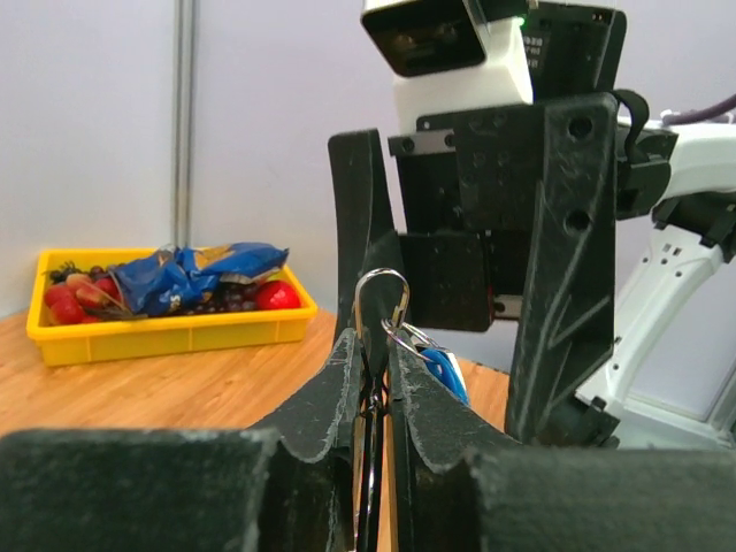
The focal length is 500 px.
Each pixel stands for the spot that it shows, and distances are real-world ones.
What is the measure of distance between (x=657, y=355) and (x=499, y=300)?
677mm

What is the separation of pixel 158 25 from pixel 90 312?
0.505 metres

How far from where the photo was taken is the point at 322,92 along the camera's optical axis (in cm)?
83.8

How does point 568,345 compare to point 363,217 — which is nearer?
point 568,345

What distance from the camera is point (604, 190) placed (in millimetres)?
171

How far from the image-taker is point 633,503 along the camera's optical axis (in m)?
0.031

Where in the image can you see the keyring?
(378, 274)

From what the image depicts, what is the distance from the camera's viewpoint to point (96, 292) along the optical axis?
26.25 inches

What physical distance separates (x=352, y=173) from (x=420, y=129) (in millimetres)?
36

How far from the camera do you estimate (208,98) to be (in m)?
0.922

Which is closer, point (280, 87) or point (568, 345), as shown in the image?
point (568, 345)

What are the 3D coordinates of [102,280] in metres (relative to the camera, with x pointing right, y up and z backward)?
(-0.371, -0.006, -0.701)

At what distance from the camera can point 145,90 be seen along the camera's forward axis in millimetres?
859

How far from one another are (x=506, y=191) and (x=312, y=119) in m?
0.716

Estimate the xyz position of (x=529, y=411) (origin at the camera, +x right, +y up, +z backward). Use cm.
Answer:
(5.1, -4.2, -15.4)

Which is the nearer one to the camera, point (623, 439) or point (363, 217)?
point (363, 217)

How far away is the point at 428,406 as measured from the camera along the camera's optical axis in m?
0.088

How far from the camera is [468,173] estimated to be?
0.205m
